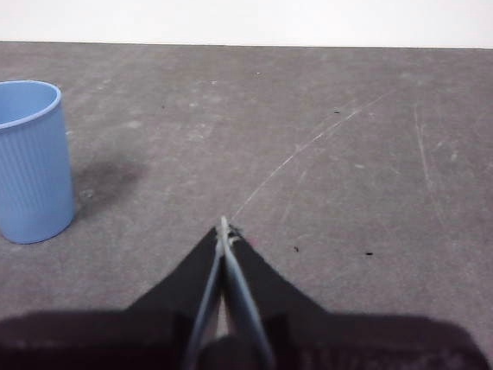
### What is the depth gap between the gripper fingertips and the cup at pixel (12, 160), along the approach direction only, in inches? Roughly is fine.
5 in

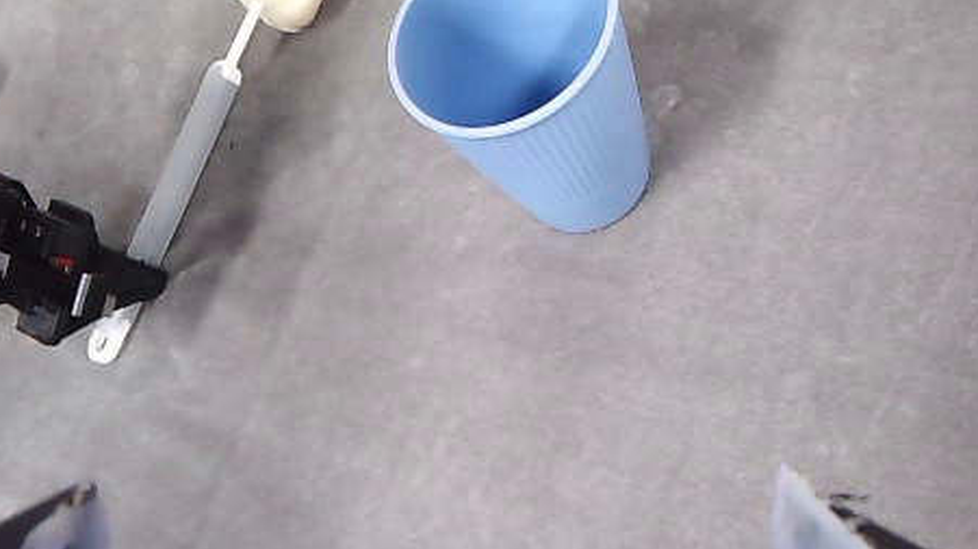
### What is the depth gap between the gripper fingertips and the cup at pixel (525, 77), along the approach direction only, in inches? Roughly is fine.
12 in

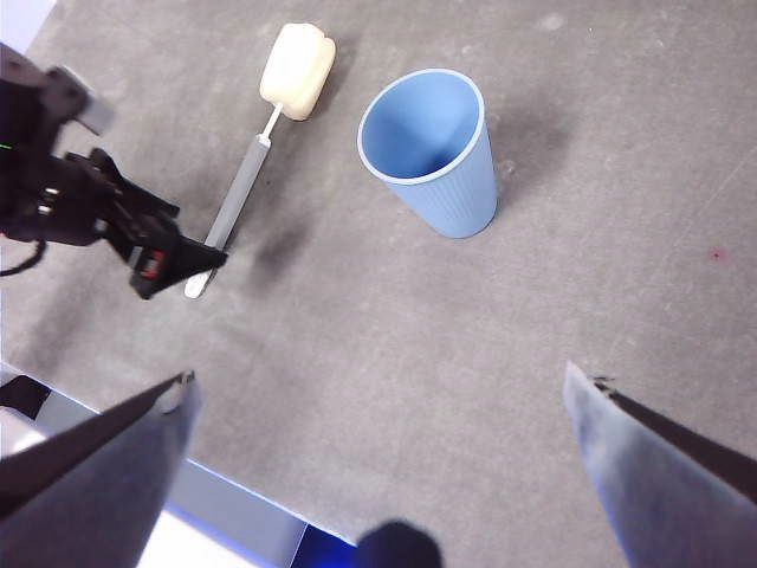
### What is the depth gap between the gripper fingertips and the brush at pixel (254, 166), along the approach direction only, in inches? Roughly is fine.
16 in

